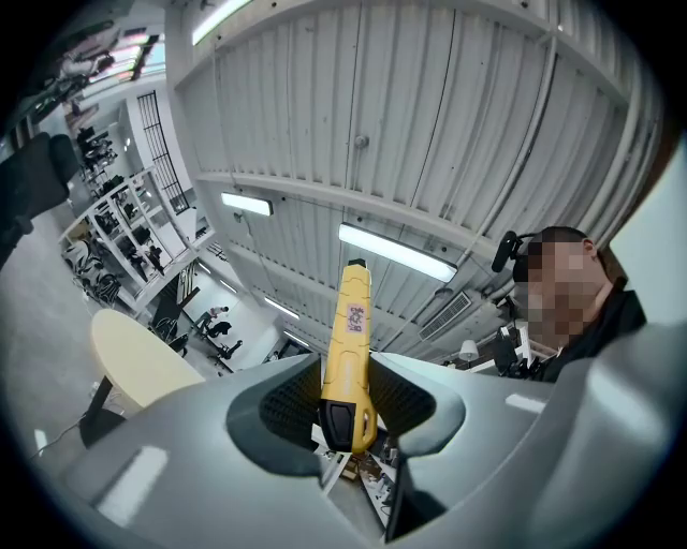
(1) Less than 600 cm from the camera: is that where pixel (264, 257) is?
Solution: Yes.
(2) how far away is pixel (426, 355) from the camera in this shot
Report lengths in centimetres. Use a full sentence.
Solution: The distance from the camera to pixel (426, 355) is 333.7 cm.
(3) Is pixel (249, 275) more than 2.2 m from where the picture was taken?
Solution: Yes.
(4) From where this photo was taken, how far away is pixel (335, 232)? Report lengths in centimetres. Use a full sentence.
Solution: Pixel (335, 232) appears at a camera distance of 215.4 cm.
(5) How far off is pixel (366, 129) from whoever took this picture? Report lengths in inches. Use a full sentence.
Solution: From the lens, pixel (366, 129) is about 45.2 in away.
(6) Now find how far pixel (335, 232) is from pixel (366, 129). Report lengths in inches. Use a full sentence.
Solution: From pixel (366, 129) to pixel (335, 232) it is 50.2 in.
